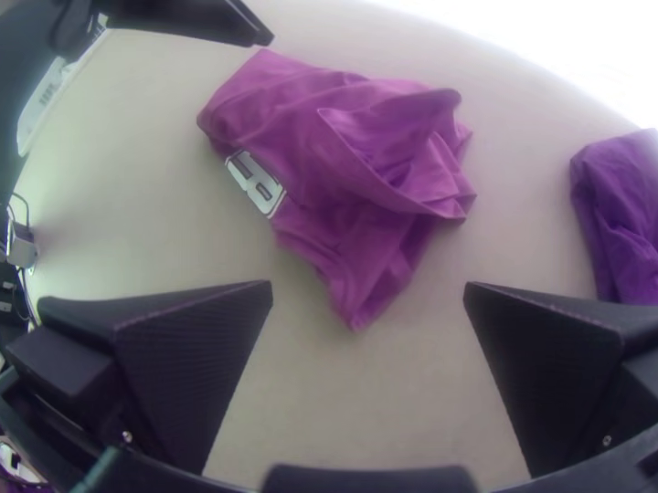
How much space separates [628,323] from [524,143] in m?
0.312

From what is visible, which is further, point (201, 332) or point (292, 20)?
point (292, 20)

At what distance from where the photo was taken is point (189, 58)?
39.9cm

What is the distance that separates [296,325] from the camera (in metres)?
0.287

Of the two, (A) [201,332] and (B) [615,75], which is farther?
(B) [615,75]

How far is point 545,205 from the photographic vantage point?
0.854 ft

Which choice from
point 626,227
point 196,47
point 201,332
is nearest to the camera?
point 201,332

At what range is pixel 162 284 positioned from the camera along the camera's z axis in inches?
12.77

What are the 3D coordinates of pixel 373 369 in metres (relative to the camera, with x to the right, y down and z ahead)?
(0.037, 0.112, 0.267)

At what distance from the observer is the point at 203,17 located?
11.8 centimetres

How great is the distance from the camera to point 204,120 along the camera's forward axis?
33.2cm

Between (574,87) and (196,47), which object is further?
(196,47)

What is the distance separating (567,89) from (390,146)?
11.57 inches

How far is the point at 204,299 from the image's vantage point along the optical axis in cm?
7.3

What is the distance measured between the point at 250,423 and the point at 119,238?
0.915ft

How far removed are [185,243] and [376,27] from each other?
0.364 meters

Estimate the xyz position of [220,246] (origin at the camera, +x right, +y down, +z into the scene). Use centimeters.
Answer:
(-11.4, 0.2, 31.8)

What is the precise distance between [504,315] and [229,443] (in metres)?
0.320

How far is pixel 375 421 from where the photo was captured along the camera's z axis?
0.256 meters

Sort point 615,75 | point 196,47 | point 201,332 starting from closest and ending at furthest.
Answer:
point 201,332 → point 615,75 → point 196,47

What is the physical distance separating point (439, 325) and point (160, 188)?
0.352 metres

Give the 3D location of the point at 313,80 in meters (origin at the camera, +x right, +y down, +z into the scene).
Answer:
(-0.018, -0.159, 0.274)

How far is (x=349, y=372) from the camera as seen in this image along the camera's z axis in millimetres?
270
